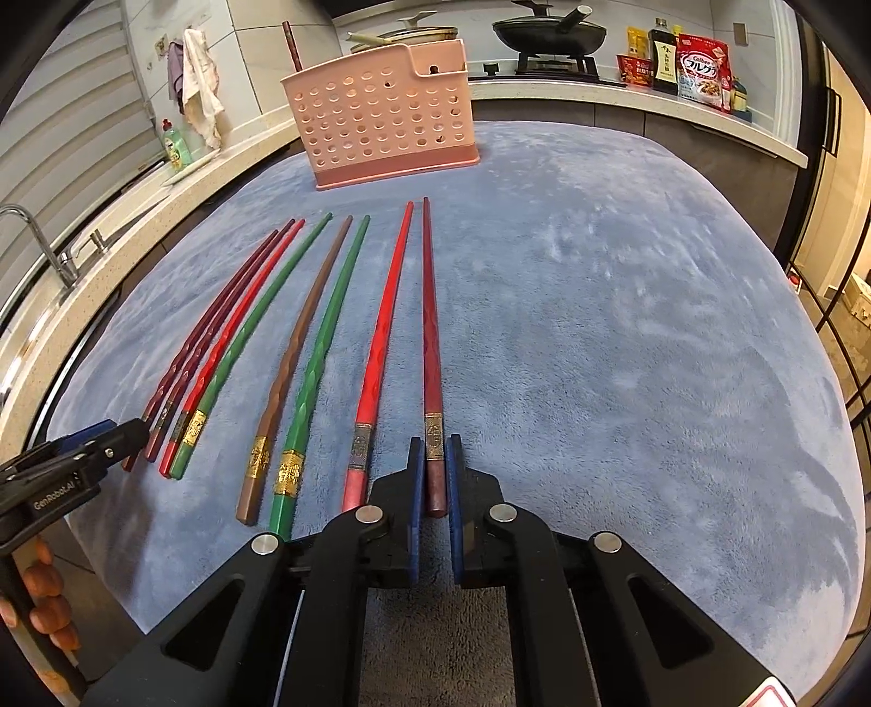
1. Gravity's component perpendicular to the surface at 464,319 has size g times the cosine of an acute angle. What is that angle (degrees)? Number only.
0
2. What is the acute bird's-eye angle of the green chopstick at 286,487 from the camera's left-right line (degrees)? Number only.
81
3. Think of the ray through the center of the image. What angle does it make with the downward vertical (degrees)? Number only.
40
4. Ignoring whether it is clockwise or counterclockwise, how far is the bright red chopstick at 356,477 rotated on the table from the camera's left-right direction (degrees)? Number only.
84
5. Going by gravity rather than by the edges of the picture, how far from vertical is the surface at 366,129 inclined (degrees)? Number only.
0
